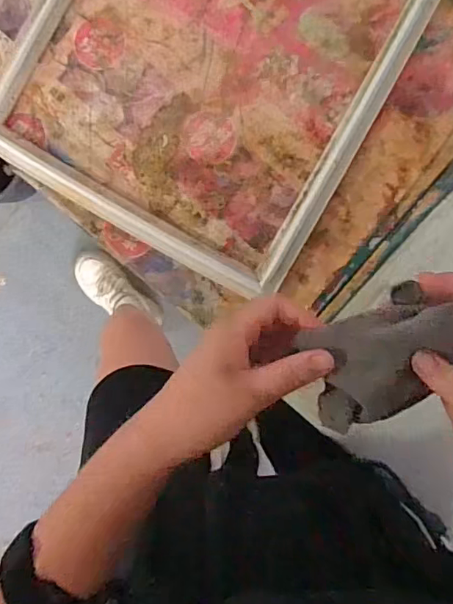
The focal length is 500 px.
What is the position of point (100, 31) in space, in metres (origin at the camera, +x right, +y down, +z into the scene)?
(-0.128, -0.273, 0.466)

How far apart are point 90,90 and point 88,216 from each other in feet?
0.422

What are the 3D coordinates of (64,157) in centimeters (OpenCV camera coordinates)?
(-16.5, -14.9, 49.1)

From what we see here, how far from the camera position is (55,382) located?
1.349 m

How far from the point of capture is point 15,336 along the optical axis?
1.365 metres

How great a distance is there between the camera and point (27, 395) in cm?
137.3

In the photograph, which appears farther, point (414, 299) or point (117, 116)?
point (117, 116)

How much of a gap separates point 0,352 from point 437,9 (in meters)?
1.294

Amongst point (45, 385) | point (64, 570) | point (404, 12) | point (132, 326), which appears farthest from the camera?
point (45, 385)

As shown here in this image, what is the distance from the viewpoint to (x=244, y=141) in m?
0.485

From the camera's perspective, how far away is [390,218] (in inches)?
19.72

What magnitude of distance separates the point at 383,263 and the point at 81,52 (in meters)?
0.371

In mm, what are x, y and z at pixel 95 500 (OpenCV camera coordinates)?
(-74, 106, 306)

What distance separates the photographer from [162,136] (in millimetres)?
487

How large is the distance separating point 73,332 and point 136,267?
2.844 feet

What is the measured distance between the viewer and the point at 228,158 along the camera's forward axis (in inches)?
19.31

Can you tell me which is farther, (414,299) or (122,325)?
(122,325)

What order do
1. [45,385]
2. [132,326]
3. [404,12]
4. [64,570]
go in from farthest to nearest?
[45,385] → [132,326] → [404,12] → [64,570]

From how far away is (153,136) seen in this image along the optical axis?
486 millimetres

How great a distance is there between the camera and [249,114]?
0.480m

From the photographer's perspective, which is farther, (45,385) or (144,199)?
(45,385)

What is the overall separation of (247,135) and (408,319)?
262mm

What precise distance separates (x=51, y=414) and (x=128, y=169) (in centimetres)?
101.2
